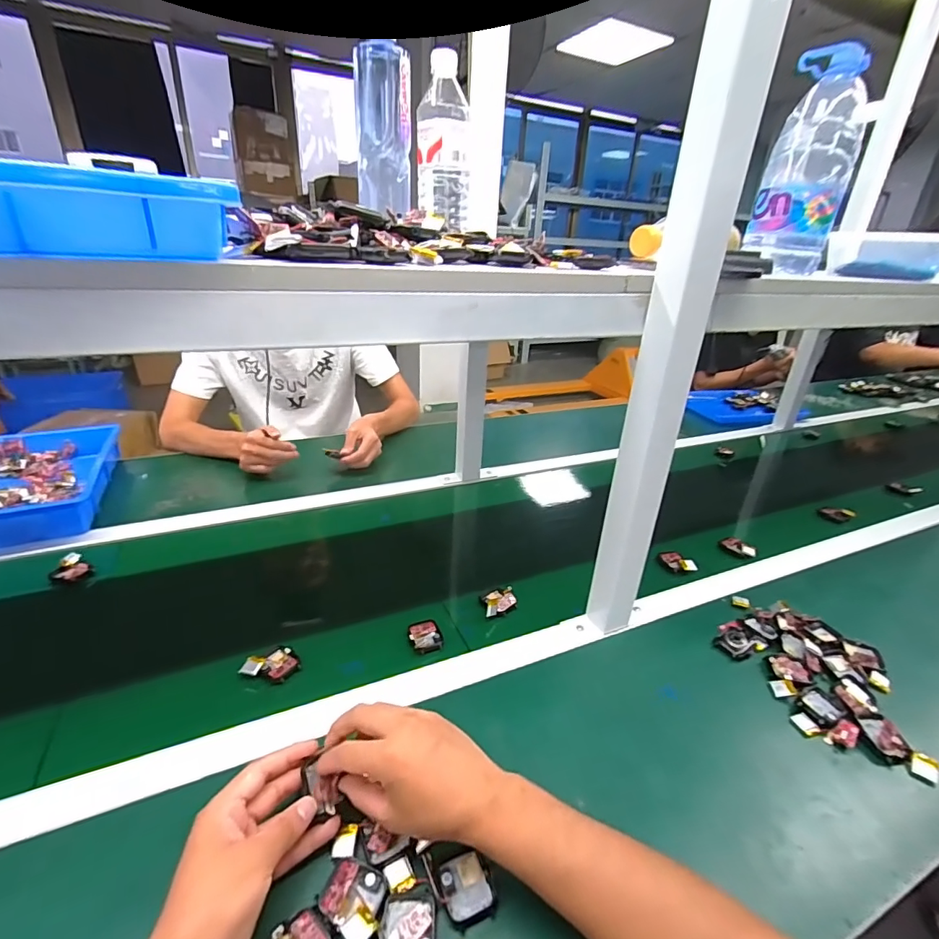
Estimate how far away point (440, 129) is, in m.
0.581
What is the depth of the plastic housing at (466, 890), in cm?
35.6
